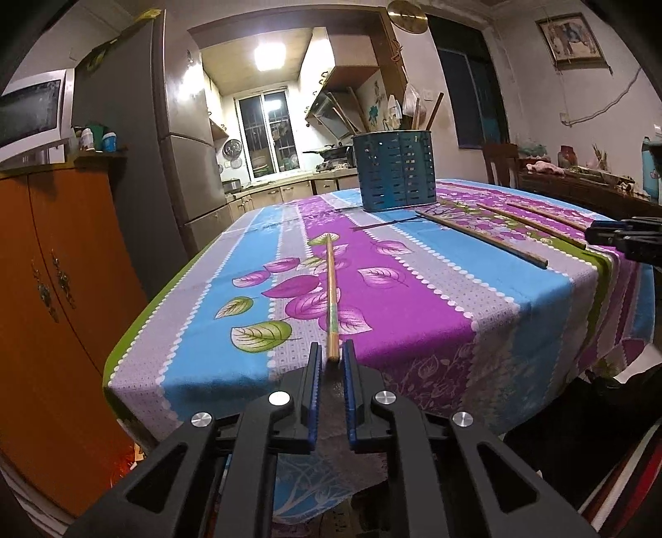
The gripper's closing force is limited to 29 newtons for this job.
[request] closer to camera: the dark blue slotted utensil holder at (394, 169) or the surface at (228, 109)?
[reply] The dark blue slotted utensil holder at (394, 169) is the nearer one.
[request] Could you figure out which of the surface at (323, 118) and the surface at (507, 97) is farther away?
[reply] I think the surface at (323, 118).
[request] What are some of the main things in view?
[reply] Table with striped cloth, basket, thin sticks, fridge, microwave, orange cabinet, framed picture, window
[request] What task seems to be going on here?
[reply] The gripper seems to be picking up thin sticks from the table, perhaps to put them in the basket.
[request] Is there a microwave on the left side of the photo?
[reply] Yes, there is.
[request] I need the actual distance from the surface at (244, 80) to the dark blue slotted utensil holder at (394, 169), not the on-screen one.
[reply] approx 340 centimeters
[request] What is the depth value of the surface at (511, 136)?
[reply] Depth: 167 centimeters.
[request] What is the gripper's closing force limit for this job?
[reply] The closing force limit is 29 newtons.
